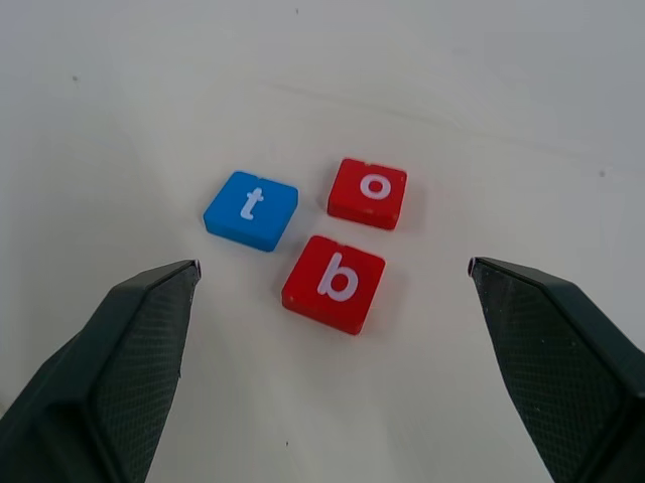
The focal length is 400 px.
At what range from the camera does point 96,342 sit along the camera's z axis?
0.206ft

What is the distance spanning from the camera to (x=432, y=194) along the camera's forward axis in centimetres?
17.9

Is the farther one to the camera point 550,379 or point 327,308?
point 327,308

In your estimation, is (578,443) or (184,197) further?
(184,197)

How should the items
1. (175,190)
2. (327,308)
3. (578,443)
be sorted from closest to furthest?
1. (578,443)
2. (327,308)
3. (175,190)

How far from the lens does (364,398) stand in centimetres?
12.5

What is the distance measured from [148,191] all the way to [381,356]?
0.405ft

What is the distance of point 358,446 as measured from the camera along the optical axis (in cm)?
11.7

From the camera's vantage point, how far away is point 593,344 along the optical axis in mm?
62

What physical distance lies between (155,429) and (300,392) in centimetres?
5.8

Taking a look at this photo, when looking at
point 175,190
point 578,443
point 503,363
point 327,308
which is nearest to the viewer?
point 578,443

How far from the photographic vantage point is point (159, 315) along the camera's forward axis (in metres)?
0.08

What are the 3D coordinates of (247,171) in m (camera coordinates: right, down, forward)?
(-0.033, -0.033, 0.187)

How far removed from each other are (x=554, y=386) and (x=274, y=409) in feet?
0.27

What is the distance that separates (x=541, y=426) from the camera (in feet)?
0.24

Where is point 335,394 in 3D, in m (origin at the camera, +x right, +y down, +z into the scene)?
(0.006, 0.049, 0.126)

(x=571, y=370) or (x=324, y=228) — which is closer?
(x=571, y=370)

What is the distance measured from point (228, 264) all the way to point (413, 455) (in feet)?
0.30

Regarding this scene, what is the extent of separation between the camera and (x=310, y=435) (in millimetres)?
118

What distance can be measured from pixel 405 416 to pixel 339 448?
22 mm

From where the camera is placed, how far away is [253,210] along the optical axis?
0.16 metres

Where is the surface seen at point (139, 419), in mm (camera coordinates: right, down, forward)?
(-31, 31, 68)
